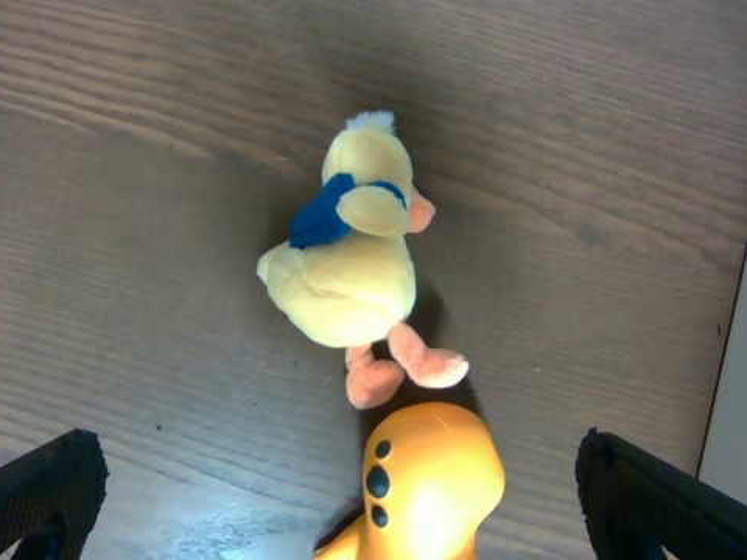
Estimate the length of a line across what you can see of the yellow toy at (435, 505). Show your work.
Actual size ≈ 5.6 cm
Opposite edges: (363, 471), (478, 525)
Apparent size = √((478 - 363)² + (525 - 471)²) = 127 px
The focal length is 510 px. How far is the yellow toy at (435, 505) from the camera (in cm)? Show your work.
Depth = focal length × actual size / apparent size = 510 × 5.6 / 127 = 22.5 cm
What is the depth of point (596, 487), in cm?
8.7
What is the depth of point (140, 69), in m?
0.306
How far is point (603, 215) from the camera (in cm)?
30.8
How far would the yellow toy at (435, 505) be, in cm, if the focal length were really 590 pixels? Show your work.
Depth = focal length × actual size / apparent size = 590 × 5.6 / 127 = 26.0 cm
